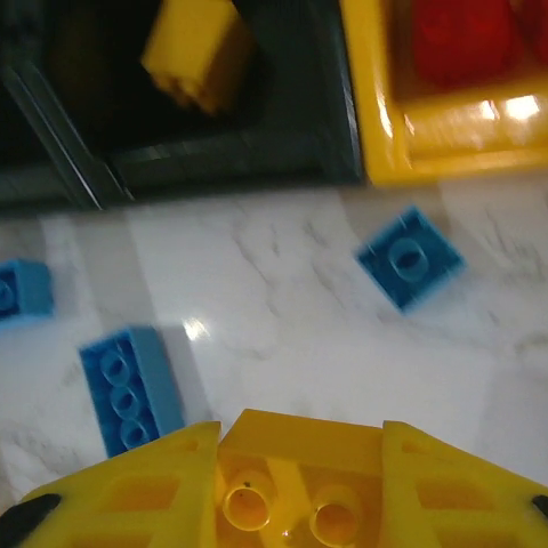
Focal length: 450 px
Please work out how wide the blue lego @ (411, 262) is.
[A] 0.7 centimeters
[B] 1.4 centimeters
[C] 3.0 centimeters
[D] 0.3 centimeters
C

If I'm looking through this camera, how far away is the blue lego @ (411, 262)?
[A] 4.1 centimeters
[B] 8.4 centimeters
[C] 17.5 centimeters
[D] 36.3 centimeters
C

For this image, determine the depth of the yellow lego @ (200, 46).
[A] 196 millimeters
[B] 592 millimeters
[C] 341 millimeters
A

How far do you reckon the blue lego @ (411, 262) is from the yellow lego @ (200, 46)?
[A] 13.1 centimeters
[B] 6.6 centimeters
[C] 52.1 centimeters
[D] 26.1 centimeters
A

